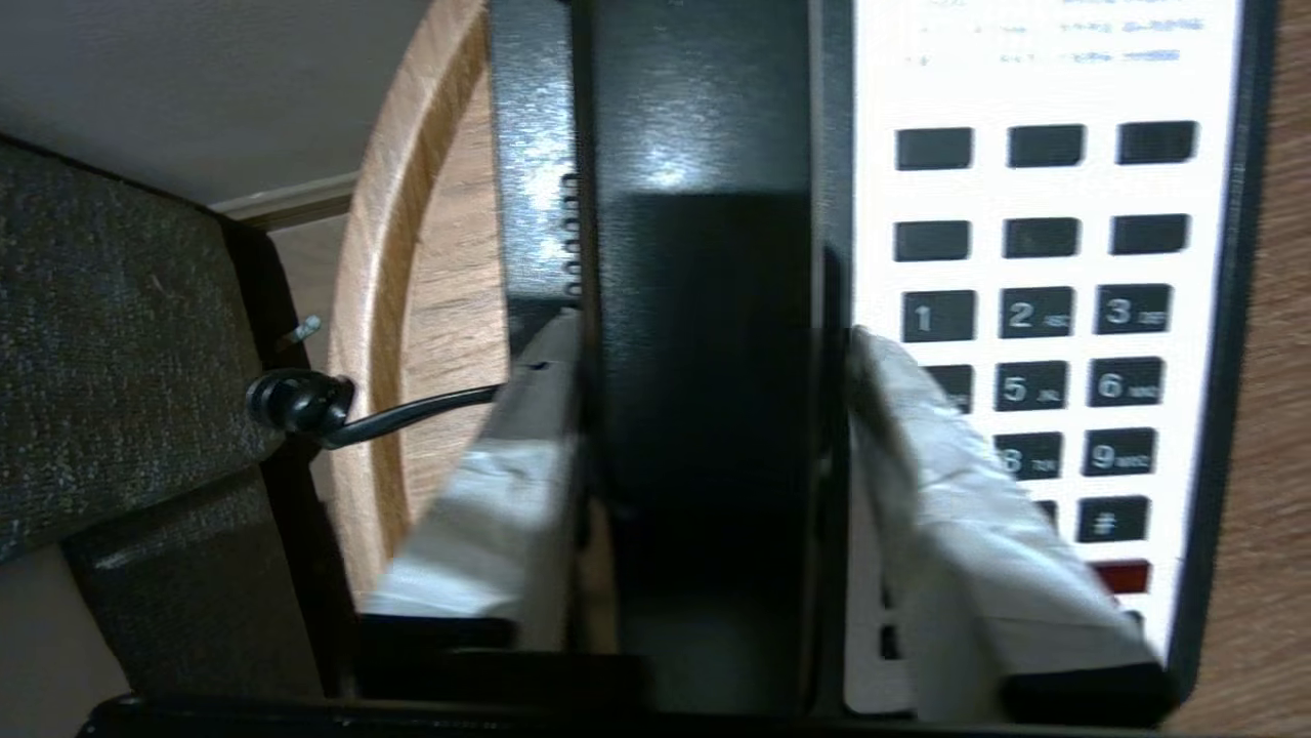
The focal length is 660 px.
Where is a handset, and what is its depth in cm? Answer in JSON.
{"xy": [707, 206], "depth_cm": 7.9}
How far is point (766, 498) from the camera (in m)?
0.09
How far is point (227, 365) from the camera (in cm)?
58.2
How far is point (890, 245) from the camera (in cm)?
12.9
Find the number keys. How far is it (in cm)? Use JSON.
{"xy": [1034, 312], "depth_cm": 13.2}
